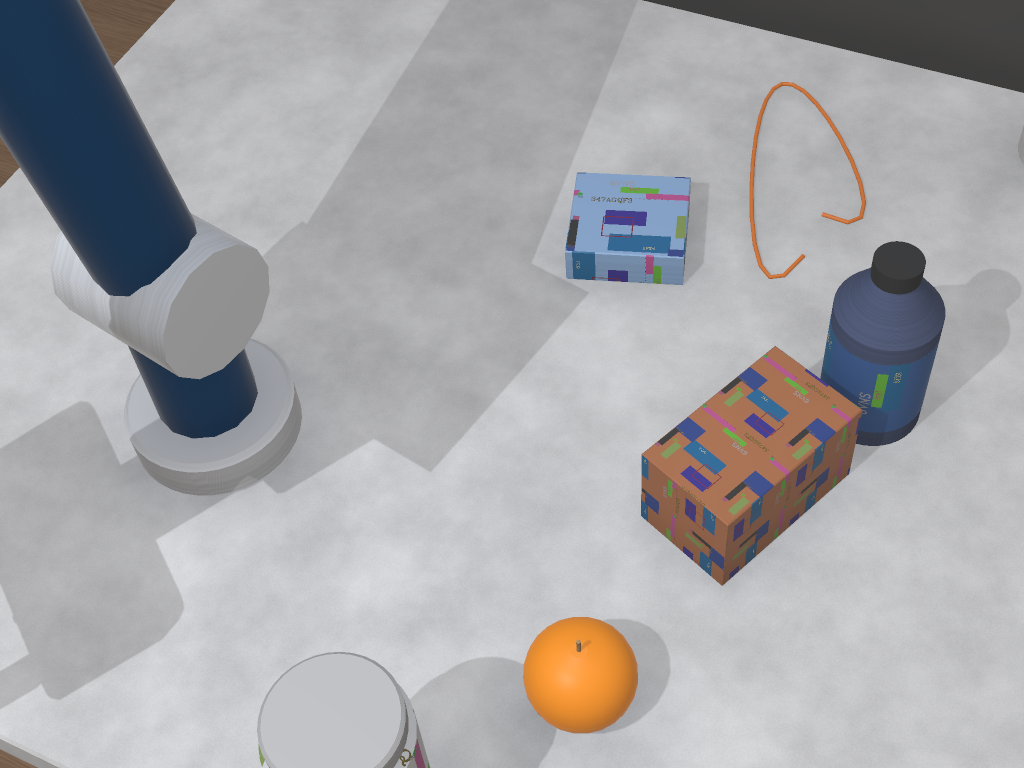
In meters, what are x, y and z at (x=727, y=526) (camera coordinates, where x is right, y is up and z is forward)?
(0.123, -0.081, 0.821)

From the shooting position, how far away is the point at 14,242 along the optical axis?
1095mm

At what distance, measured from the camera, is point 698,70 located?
1.160m

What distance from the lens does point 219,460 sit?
91.6 centimetres

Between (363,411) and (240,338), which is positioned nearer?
(240,338)

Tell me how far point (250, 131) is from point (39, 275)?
203mm

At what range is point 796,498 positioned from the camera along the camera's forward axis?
875mm

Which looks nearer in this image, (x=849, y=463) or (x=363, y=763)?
(x=363, y=763)

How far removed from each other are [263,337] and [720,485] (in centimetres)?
36.1

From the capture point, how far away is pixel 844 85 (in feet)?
3.733

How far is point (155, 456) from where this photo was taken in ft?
3.024

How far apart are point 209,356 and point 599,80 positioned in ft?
1.509

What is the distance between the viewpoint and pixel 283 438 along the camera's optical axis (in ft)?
3.081

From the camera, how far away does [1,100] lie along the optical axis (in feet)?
2.226

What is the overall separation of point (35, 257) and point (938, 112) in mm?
697

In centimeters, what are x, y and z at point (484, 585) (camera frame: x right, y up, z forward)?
(-1.7, -12.4, 88.8)

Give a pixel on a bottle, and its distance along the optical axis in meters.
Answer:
(885, 342), 0.852 meters

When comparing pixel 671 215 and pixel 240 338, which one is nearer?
pixel 240 338
